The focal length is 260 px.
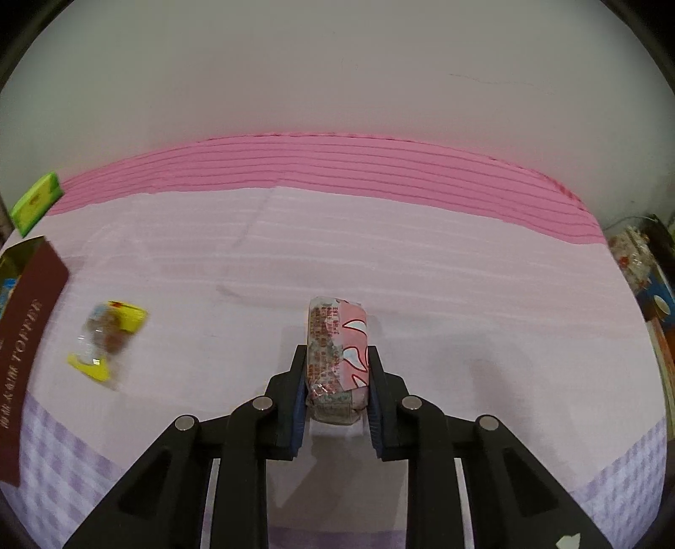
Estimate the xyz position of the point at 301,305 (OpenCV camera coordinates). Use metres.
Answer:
(-0.020, 0.010, 0.146)

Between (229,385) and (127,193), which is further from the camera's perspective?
(127,193)

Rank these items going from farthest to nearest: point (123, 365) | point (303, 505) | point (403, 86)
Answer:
1. point (403, 86)
2. point (123, 365)
3. point (303, 505)

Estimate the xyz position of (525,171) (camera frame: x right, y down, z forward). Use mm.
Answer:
(277, -170, 277)

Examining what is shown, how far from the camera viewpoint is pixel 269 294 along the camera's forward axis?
14.9 centimetres

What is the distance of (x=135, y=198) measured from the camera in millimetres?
221

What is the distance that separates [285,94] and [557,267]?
37.4cm

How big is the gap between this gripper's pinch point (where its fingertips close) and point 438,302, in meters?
0.07

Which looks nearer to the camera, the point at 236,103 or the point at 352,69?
the point at 352,69

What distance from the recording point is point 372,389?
0.09 m

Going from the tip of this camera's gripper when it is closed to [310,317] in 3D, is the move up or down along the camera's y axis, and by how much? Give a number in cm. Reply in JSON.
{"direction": "up", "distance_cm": 2.4}

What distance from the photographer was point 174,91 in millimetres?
240

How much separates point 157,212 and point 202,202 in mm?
51

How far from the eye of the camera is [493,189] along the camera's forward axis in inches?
9.91

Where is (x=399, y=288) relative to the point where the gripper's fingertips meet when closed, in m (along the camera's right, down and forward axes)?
(0.038, -0.035, 0.027)

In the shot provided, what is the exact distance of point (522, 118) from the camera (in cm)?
24.4

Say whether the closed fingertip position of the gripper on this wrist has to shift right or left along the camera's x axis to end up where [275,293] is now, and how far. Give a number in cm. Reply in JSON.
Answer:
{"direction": "left", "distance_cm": 3.7}

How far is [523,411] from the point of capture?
0.10 m

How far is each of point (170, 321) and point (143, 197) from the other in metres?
0.19

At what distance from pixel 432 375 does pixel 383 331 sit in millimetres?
36

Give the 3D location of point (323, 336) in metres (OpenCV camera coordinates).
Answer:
(-0.005, 0.019, 0.101)

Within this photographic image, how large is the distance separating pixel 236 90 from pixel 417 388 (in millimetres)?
387

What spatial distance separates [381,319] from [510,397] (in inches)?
3.52

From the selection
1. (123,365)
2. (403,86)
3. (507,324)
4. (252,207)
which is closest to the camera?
(123,365)

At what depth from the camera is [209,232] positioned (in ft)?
0.60

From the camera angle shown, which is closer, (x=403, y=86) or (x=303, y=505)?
(x=303, y=505)

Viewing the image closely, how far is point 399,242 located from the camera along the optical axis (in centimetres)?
18.4
